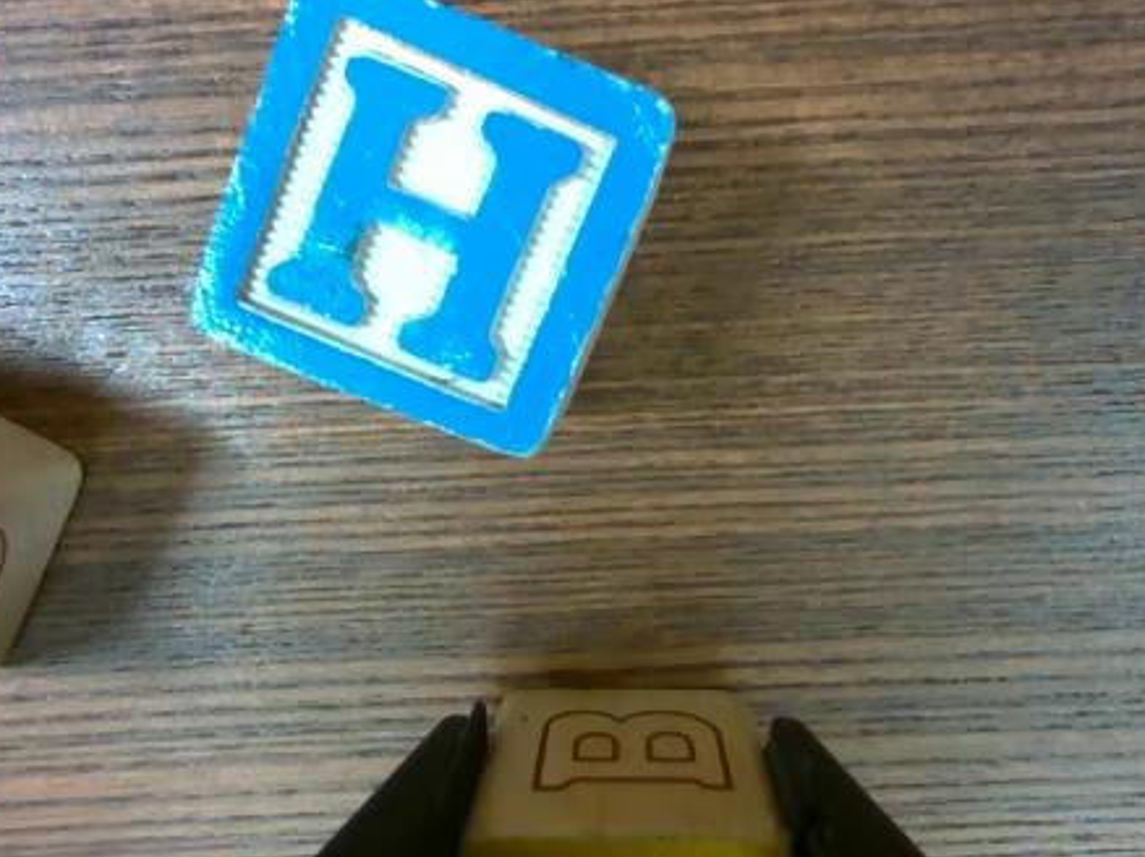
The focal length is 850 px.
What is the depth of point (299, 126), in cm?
6.8
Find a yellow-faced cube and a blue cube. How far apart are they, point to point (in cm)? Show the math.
Yellow-faced cube: at (623, 829), depth ≈ 7.4 cm
Blue cube: at (450, 171), depth ≈ 6.8 cm
Gap across the image ≈ 5.7 cm
Depth gap = 7.4 − 6.8 = 0.6 cm
Straight-line distance = √(gap across the image² + depth gap²) = √(5.7² + 0.6²) = 5.7 cm
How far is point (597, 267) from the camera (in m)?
0.069
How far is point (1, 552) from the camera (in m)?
0.091
